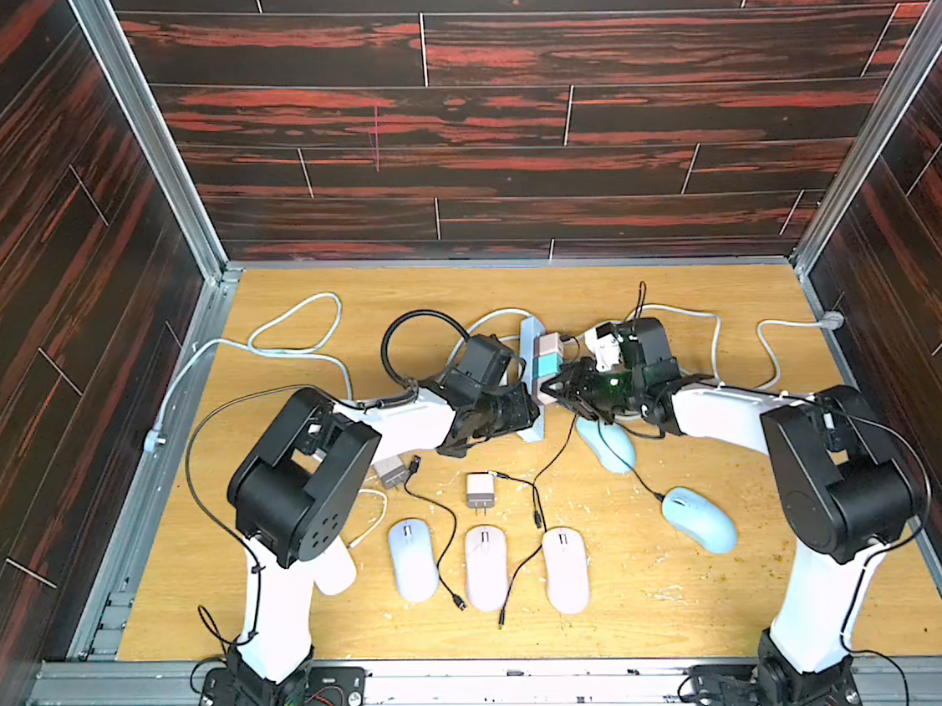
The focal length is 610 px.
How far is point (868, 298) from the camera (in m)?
1.058
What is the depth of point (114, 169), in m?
0.937
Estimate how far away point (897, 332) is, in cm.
98.0
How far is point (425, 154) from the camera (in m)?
1.051
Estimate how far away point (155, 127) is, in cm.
100.0
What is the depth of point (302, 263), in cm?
125.2
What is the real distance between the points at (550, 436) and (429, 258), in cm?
48.3
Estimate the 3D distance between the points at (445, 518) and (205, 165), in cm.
73.0
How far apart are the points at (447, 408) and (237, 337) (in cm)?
57.1
